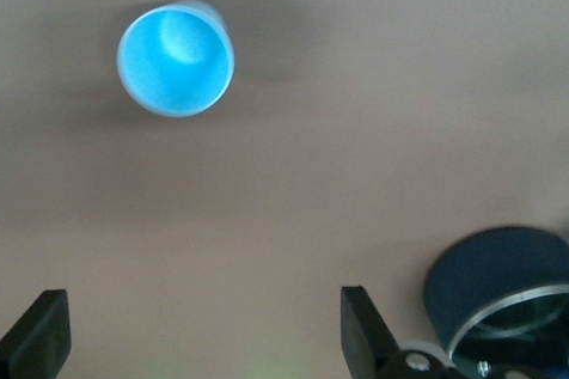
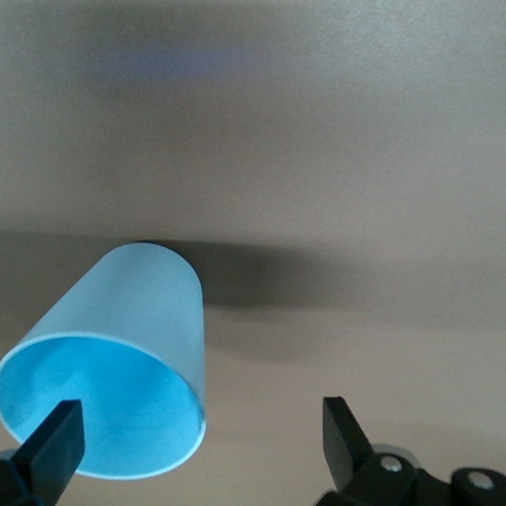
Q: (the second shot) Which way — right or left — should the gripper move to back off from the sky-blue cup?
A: right
